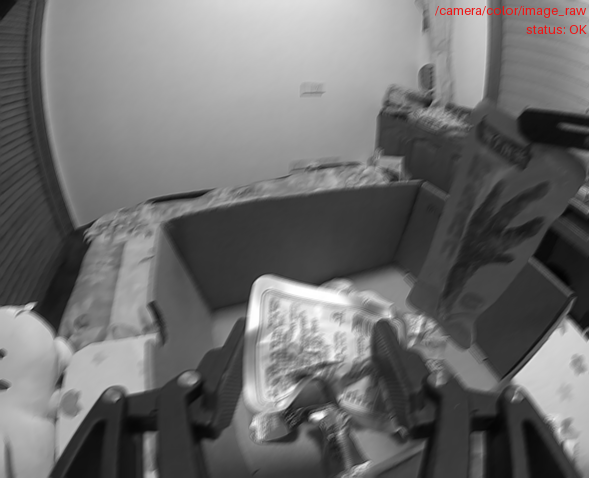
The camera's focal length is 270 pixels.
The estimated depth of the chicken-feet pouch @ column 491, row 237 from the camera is 13 cm.
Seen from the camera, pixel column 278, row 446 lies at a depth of 17 cm.
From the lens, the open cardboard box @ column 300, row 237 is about 29 cm away.
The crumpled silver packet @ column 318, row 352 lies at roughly 10 cm from the camera.
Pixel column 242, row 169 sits 194 cm from the camera.
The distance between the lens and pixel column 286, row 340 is 10 cm.
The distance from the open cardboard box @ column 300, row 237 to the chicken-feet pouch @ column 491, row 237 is 20 cm.
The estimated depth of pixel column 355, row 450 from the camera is 15 cm.
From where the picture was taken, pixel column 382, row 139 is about 205 cm away.
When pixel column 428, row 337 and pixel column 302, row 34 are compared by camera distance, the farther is pixel column 302, row 34.
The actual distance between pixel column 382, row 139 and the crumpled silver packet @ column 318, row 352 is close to 225 cm.
